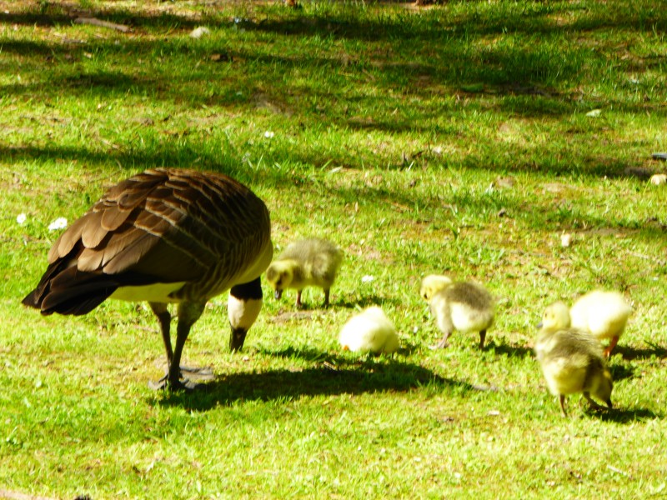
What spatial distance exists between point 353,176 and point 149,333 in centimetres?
585

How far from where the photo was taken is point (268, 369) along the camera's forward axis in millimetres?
12664

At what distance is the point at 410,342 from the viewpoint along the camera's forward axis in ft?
45.1

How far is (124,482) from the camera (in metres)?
9.50

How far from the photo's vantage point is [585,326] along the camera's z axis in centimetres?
1302

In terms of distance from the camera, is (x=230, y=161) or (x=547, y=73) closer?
(x=230, y=161)

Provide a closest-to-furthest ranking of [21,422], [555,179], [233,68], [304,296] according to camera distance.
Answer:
[21,422] → [304,296] → [555,179] → [233,68]

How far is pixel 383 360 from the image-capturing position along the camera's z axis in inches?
515

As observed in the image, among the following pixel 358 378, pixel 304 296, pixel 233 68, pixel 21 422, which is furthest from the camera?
pixel 233 68

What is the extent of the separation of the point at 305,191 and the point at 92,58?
558 centimetres

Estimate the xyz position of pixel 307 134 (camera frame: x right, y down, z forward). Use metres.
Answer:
(-0.28, -1.21, 20.75)

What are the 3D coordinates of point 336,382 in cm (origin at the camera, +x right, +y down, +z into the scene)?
(2, 82, 1230)

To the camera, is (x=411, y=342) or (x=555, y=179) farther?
(x=555, y=179)

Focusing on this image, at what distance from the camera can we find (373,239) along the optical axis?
56.1ft

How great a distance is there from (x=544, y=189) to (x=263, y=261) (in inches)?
256

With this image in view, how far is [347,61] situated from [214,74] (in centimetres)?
188

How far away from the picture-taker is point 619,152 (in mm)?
20375

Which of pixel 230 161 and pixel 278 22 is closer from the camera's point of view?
pixel 230 161

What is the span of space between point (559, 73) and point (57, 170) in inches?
283

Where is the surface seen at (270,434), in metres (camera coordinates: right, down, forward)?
(-0.34, 0.99, 10.65)

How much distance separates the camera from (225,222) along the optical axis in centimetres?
1160

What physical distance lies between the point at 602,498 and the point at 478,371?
10.4ft

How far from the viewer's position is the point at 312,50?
2437 centimetres
